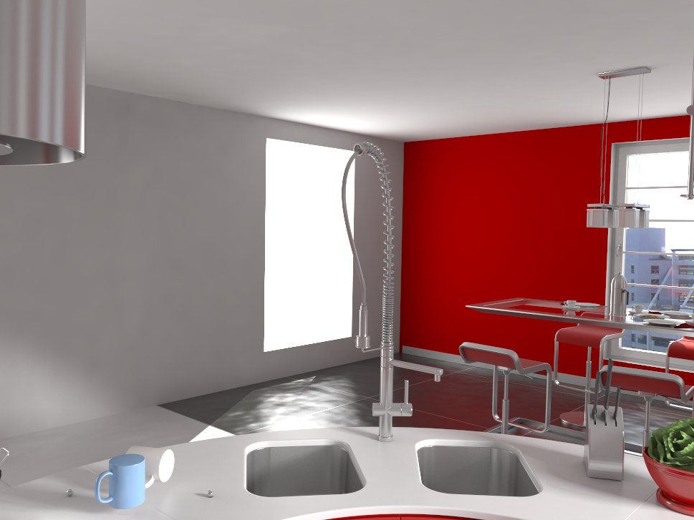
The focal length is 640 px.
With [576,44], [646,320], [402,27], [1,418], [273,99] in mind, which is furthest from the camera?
[273,99]

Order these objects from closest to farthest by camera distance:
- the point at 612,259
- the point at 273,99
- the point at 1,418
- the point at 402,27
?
the point at 402,27, the point at 1,418, the point at 273,99, the point at 612,259

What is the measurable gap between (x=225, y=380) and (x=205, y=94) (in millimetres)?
2609

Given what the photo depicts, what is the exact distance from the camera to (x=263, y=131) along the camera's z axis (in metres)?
6.14

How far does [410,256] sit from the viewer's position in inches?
306

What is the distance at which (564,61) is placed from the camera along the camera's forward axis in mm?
3945

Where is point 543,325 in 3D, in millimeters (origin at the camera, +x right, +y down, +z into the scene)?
(2055, 688, 6635)

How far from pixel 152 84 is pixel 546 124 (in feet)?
12.3

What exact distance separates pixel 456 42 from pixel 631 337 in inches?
153

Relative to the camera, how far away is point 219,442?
6.39ft

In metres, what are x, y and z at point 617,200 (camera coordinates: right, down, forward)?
(2.64, -0.58, 6.21)

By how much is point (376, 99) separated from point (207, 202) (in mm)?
1767

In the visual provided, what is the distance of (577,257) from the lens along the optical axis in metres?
6.37

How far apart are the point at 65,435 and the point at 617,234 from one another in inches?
204

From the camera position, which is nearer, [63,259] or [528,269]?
[63,259]

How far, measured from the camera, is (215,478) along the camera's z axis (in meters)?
1.67

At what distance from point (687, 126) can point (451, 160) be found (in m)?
2.47

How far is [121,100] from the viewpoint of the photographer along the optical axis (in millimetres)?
5046

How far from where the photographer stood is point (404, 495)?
1.59 metres

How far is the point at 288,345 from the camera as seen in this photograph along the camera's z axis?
6.61m

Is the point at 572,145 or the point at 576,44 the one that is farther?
the point at 572,145

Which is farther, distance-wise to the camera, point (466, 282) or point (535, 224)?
point (466, 282)

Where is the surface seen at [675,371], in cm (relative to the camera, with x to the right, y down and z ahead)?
(299, 102, 579)
